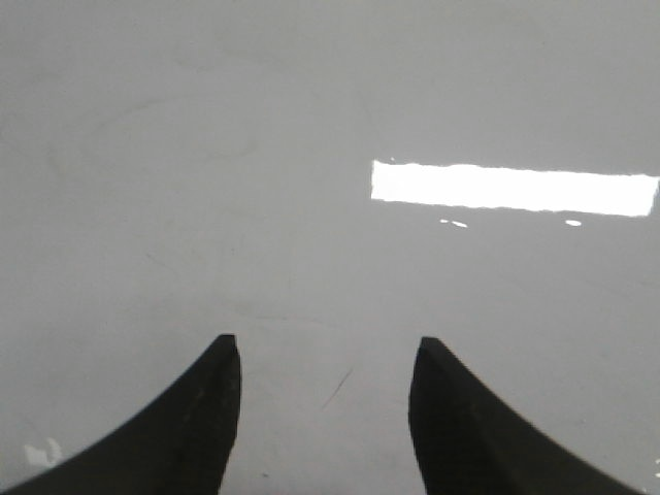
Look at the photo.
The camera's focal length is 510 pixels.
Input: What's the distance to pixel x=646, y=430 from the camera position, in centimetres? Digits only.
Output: 20
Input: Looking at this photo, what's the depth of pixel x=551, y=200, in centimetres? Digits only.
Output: 23
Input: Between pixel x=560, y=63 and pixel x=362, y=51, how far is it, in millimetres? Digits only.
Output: 98
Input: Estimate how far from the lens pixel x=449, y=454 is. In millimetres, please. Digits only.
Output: 91
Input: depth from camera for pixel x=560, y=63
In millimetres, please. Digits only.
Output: 253
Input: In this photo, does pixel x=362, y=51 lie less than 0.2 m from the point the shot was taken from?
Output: No.
